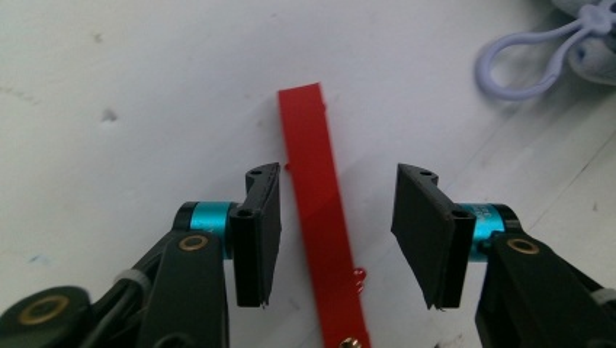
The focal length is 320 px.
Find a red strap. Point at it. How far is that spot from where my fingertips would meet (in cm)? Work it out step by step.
Where the fingertips would meet: at (335, 195), depth: about 11.4 cm
Red strap: at (302, 106), depth: about 11.2 cm
Ahead = object depth - fingertip depth = 11.2 - 11.4 = -0.2 cm
Right of the fingertips: about -1.1 cm
Down from the fingertips: about -3.1 cm
Distance = sqrt(ahead^2 + right^2 + down^2) = sqrt((-0.2)^2 + (-1.1)^2 + (-3.1)^2) = 3.3 cm
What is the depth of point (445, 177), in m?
0.126
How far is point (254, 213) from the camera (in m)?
0.072
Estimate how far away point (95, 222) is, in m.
0.118
